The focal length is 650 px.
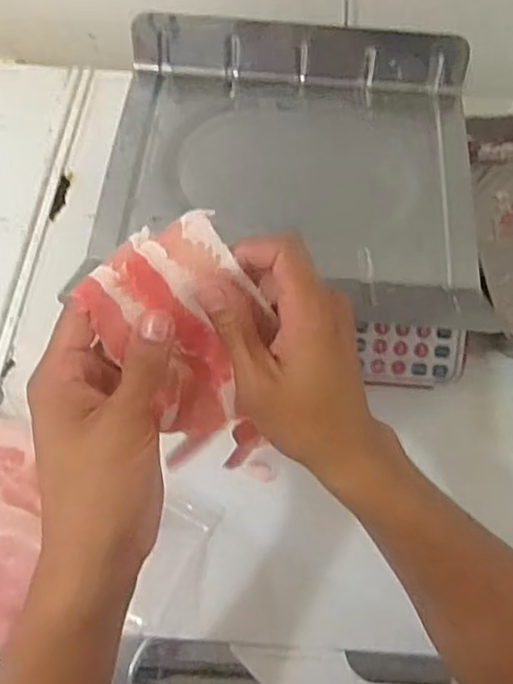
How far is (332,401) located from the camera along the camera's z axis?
352 mm

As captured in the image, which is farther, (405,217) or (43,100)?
(43,100)

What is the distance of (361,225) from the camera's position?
604mm

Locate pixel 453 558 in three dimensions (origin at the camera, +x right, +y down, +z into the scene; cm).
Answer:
(11.5, 12.5, 38.3)

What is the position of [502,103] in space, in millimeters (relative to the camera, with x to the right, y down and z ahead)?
(321, -311, 823)

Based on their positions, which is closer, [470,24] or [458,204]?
[458,204]

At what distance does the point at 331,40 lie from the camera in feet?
2.142

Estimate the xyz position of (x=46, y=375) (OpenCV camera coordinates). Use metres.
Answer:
(-0.105, 0.016, 0.333)

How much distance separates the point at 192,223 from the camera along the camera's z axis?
34.8 cm

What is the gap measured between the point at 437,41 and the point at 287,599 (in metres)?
0.550

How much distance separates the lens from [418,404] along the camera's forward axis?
0.601 meters

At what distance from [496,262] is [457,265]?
15.3cm

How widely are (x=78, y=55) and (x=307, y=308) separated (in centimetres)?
72.1

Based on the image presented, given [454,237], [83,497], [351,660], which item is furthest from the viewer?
[454,237]

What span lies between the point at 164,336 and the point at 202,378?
0.042 m

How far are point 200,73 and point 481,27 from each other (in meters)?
0.366

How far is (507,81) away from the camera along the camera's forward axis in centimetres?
81.3

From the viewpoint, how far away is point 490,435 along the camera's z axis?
60.3 centimetres

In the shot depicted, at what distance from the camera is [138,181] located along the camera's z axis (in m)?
0.617

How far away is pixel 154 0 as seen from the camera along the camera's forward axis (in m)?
0.808

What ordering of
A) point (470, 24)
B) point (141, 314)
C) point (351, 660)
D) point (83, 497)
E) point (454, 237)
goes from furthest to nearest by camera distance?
point (470, 24), point (454, 237), point (351, 660), point (141, 314), point (83, 497)

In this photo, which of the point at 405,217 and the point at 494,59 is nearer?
the point at 405,217

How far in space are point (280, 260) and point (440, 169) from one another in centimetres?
35.5
